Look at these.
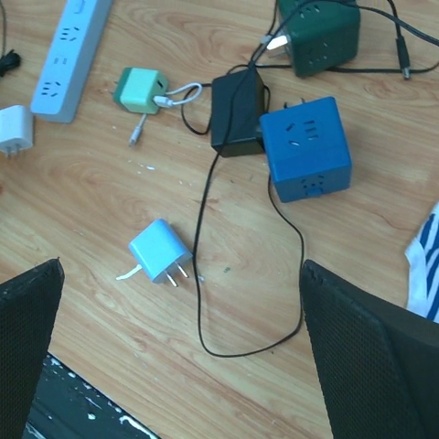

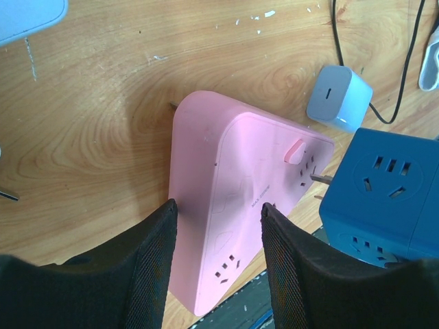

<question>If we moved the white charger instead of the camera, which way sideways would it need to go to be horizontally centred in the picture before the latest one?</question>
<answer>right</answer>
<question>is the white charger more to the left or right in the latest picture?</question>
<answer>right</answer>
